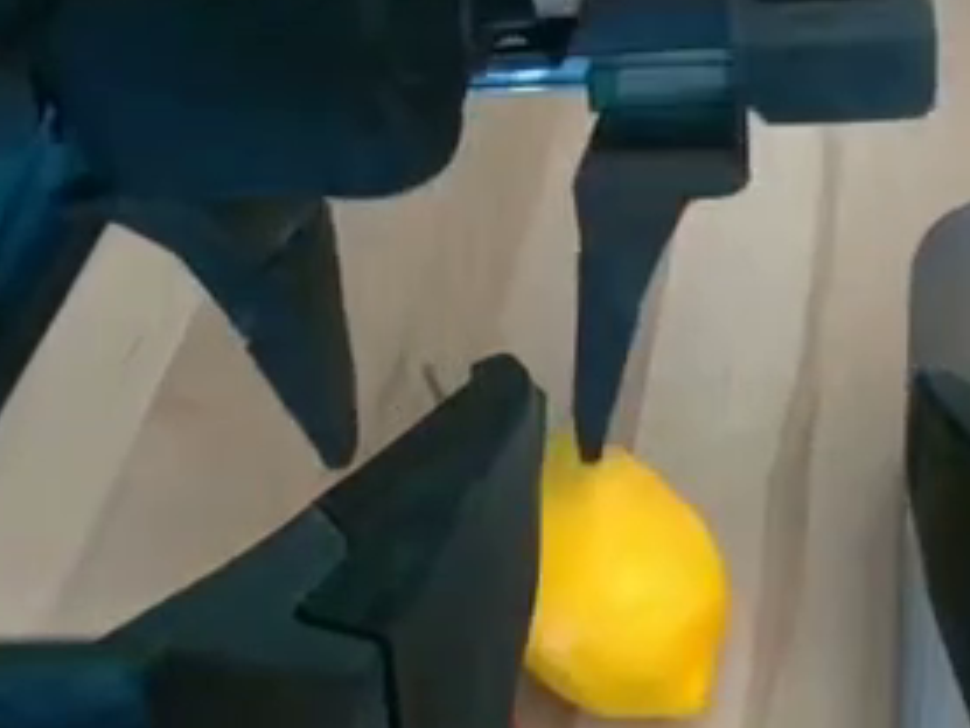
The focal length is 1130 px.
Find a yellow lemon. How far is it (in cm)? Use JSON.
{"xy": [632, 600], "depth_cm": 23.3}
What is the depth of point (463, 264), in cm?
34.9
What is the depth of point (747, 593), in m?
0.28
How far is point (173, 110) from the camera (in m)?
0.14
